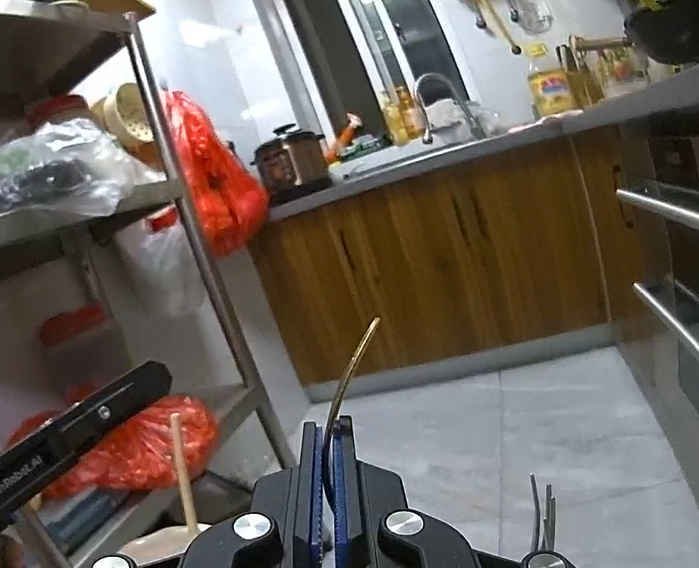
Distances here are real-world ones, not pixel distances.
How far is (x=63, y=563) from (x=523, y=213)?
57.77 inches

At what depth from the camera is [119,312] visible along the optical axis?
102.5cm

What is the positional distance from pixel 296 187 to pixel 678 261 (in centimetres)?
132.6

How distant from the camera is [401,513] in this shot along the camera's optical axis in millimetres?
79

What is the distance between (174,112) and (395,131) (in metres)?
1.03

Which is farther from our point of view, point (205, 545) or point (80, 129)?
point (80, 129)

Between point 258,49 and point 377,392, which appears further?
point 258,49

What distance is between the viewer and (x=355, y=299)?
1.64 metres

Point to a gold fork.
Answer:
[347, 367]

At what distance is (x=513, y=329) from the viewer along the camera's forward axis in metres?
1.51

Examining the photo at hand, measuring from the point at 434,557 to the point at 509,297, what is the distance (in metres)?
1.51

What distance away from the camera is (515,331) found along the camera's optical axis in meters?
1.51

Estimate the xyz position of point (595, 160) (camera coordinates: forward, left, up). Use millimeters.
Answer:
(1093, -673, 350)

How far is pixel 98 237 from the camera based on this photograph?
94.3cm

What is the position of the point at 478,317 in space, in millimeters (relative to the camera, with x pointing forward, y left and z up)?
(1532, -447, -111)

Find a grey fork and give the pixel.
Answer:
[543,517]

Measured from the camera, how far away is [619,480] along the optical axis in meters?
0.84

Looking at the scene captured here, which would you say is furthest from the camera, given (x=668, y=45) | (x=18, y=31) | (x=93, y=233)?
(x=93, y=233)

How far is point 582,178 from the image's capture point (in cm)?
131.2
